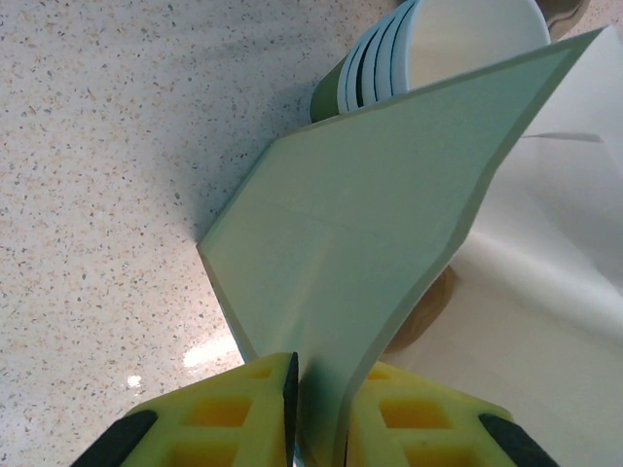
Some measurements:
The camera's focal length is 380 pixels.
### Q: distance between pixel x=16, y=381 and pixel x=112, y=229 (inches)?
5.5 inches

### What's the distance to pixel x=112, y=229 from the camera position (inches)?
11.6 inches

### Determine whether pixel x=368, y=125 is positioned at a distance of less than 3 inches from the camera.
No

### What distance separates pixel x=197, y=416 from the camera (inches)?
2.6 inches

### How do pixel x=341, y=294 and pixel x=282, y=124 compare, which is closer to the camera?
Pixel x=341, y=294

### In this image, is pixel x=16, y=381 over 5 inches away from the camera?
Yes

